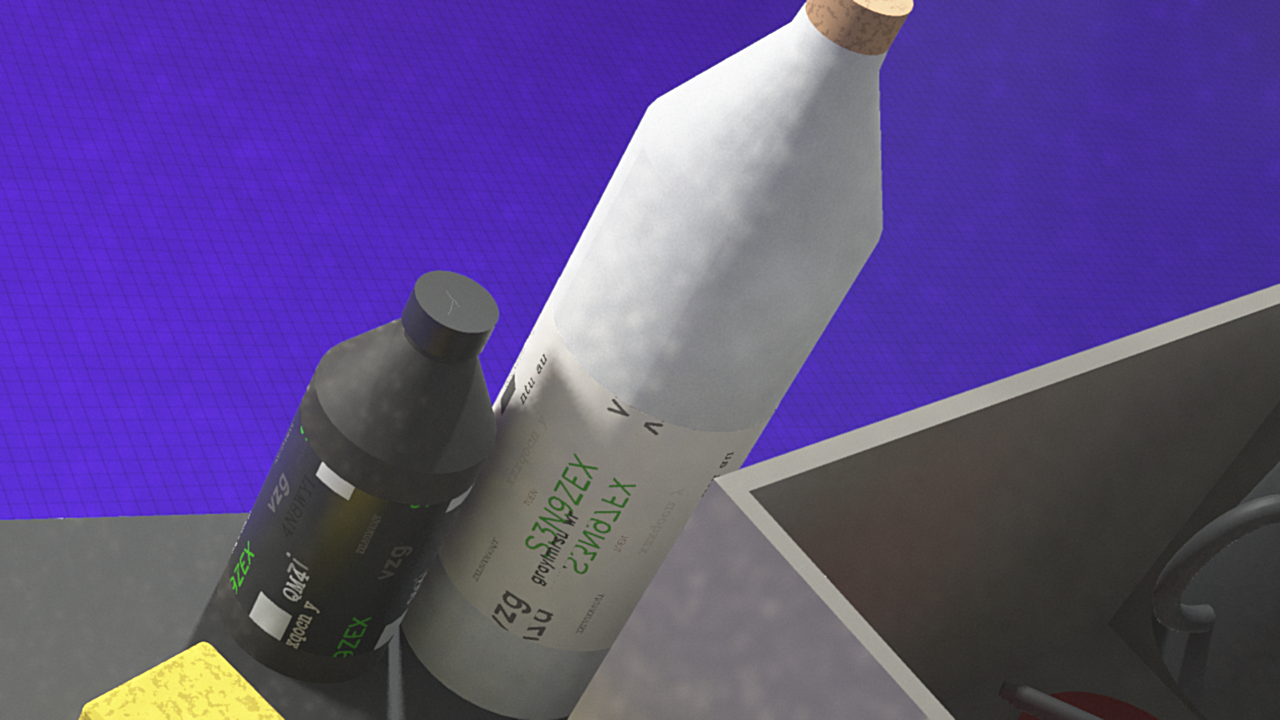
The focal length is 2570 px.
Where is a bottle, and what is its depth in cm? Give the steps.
Pixel: (660, 355)
Opposite edges: (558, 282), (781, 398)
Apparent span = sqrt((781 - 558)**2 + (398 - 282)**2) = 251 px
Actual span ~ 8.5 cm
Distance from the camera = focal length * actual span / apparent span = 2570 * 8.5 / 251 = 87.0 cm
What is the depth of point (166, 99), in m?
2.21
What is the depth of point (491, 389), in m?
2.10
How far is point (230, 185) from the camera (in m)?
2.15
